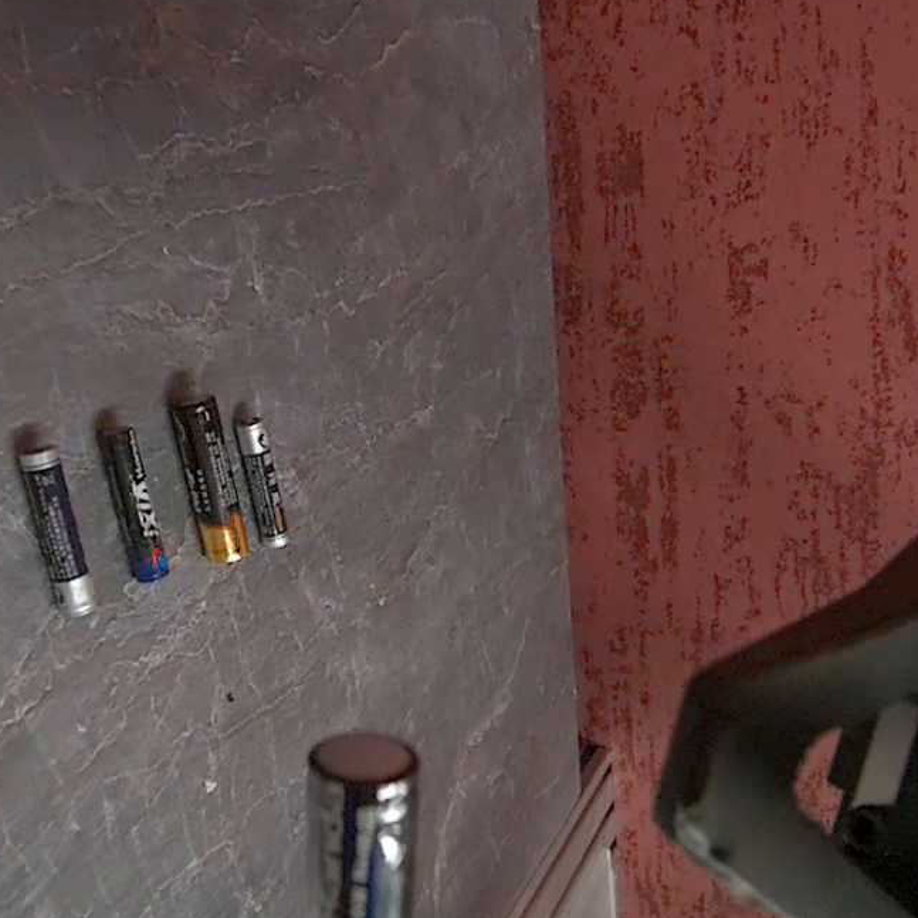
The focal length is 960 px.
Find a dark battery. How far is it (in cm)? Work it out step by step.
Position in the image: (200, 422)
Endpoints: (193, 402), (227, 563)
Span in the image = √((227 − 193)² + (563 − 402)²) = 165 px
Actual span ≈ 4.9 cm
Depth = focal length × actual span / span in the image = 960 × 4.9 / 165 = 28.5 cm
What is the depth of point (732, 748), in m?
0.086
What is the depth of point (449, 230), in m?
0.469
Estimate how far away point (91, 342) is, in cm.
26.9
